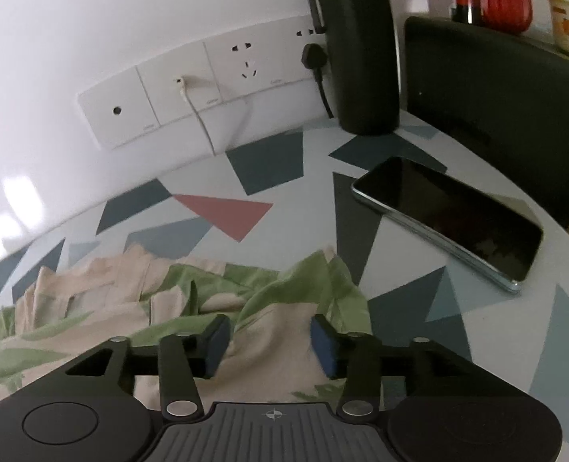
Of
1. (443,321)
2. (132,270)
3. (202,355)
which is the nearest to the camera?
(202,355)

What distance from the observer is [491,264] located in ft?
0.581

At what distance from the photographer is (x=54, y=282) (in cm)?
25.9

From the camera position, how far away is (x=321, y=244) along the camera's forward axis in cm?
23.9

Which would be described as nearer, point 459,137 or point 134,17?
point 134,17

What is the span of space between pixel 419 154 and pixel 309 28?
22.0 centimetres

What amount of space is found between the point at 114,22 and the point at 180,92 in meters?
0.135

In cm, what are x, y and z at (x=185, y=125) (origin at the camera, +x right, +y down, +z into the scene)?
(-12.9, -14.1, 36.4)

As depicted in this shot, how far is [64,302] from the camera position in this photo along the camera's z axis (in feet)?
0.778

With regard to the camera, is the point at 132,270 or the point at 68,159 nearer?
the point at 132,270

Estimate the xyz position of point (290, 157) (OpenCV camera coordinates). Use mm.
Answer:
(8, -88, 347)

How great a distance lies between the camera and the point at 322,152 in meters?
0.343

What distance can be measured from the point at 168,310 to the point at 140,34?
32.1 centimetres

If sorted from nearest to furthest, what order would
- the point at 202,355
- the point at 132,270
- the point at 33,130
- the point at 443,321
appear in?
1. the point at 202,355
2. the point at 443,321
3. the point at 132,270
4. the point at 33,130

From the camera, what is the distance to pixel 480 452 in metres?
0.036

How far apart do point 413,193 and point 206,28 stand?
0.303 meters

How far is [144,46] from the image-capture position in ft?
0.934

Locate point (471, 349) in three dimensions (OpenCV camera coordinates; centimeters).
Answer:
(11.9, 7.2, 15.0)

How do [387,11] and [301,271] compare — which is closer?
[301,271]

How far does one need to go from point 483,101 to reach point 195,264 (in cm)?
35.7

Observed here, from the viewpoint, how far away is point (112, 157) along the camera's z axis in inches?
13.82

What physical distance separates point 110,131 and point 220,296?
0.287 m

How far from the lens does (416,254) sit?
21.3 cm
